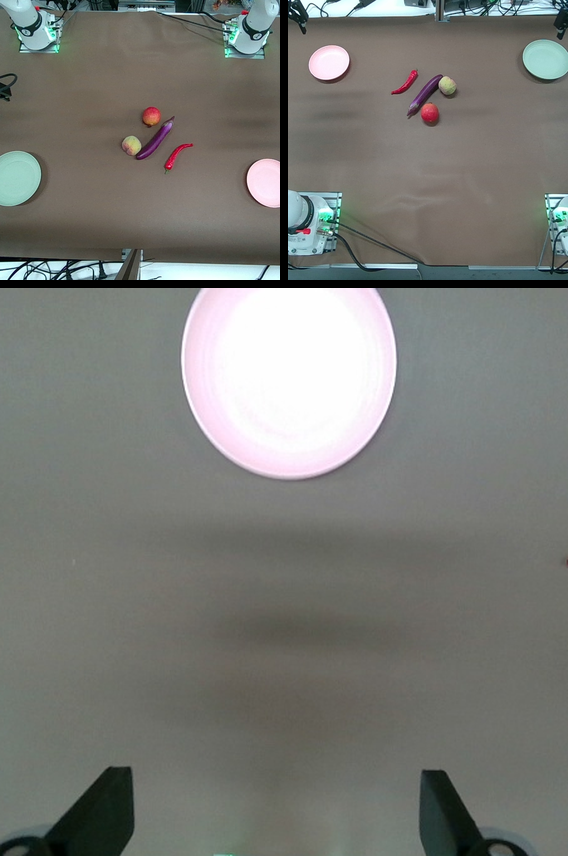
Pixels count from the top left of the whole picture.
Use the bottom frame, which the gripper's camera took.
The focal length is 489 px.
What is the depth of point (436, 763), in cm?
59.7
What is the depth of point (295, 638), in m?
0.555
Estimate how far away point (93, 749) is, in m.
0.618
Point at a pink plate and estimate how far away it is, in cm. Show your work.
Pixel: (288, 376)
Edge pixels: (183, 384), (394, 384)
Apparent size = 394 − 183 = 211 px
True size ≈ 19.6 cm
Distance from the camera = focal length × true size ÷ apparent size = 489 × 19.6 ÷ 211 = 45.4 cm
